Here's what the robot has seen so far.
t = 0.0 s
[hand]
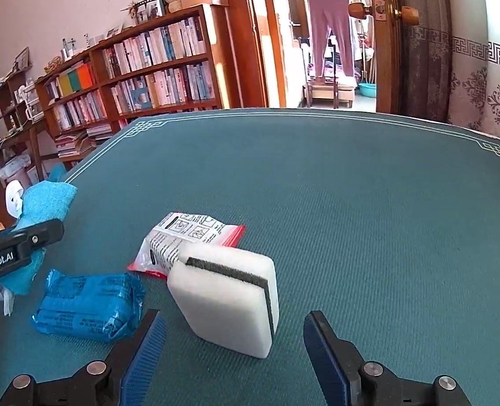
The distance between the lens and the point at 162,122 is 503 millimeters.
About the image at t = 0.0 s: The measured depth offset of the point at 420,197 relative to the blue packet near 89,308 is 81 millimeters.
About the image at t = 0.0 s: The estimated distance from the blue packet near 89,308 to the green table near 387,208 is 247 millimeters.
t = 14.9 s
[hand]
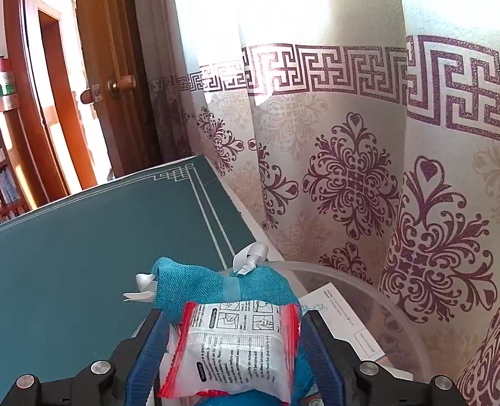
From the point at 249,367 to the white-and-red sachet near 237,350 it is 9 millimeters.
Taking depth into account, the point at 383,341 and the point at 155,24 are 1120 millimeters apart.
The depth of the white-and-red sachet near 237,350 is 108 millimeters.
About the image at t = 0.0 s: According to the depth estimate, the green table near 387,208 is 220 millimeters from the camera.
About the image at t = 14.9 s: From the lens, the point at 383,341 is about 178 millimeters away.
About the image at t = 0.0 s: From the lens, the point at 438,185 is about 239 millimeters away.
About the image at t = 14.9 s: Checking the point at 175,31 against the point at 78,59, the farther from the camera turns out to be the point at 78,59.
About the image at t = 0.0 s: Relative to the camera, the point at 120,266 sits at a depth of 204 millimeters.
